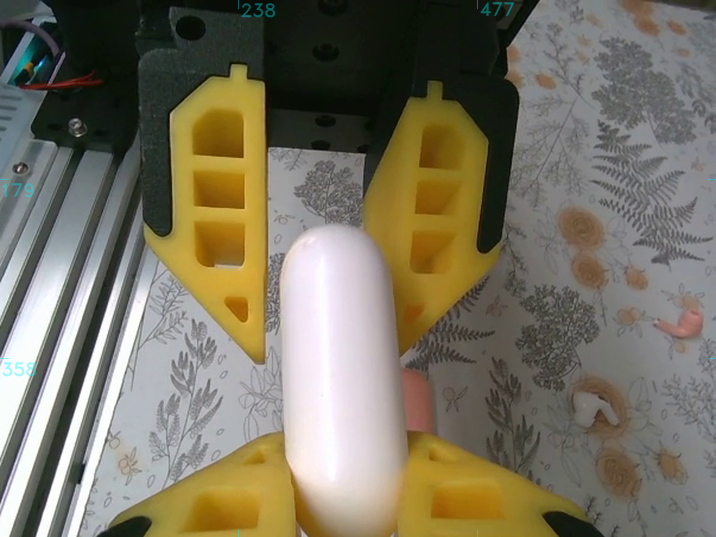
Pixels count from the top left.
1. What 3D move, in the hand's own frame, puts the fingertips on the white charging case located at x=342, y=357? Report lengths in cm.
0.1 centimeters left, then 2.8 centimeters up, then 0.5 centimeters back
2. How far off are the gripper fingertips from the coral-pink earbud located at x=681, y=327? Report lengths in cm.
34.9 centimeters
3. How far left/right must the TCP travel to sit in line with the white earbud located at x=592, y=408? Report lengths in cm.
16.2 centimeters right
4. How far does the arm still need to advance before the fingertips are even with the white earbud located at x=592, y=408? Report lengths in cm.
16.2 centimeters
